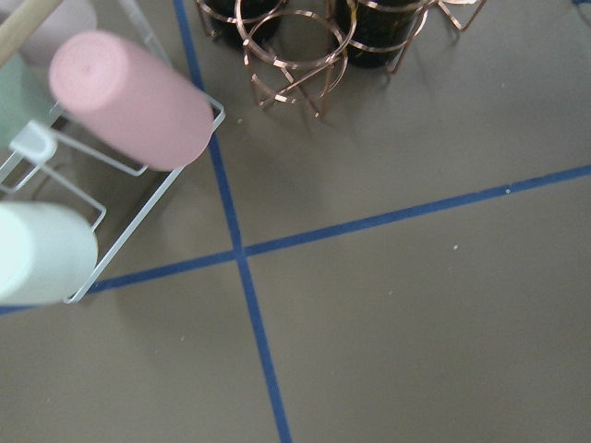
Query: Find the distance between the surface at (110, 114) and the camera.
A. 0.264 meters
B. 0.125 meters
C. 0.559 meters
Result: A.
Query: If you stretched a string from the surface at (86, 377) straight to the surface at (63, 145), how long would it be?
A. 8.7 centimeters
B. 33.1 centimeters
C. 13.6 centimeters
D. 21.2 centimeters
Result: D.
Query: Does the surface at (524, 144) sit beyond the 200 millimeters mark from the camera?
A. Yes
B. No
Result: A.
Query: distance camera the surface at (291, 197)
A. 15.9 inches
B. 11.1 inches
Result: A.
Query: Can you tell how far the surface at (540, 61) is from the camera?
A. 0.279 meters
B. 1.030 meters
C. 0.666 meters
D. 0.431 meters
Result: D.
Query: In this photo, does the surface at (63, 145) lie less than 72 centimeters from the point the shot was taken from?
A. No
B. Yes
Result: B.
